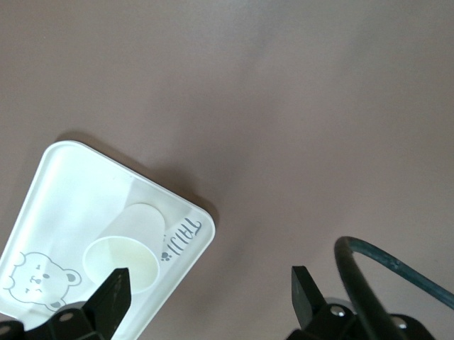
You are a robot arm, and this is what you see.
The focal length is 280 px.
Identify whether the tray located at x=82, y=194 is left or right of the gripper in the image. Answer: left
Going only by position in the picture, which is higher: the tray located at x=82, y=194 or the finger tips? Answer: the tray located at x=82, y=194
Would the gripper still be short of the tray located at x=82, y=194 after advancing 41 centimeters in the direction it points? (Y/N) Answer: N
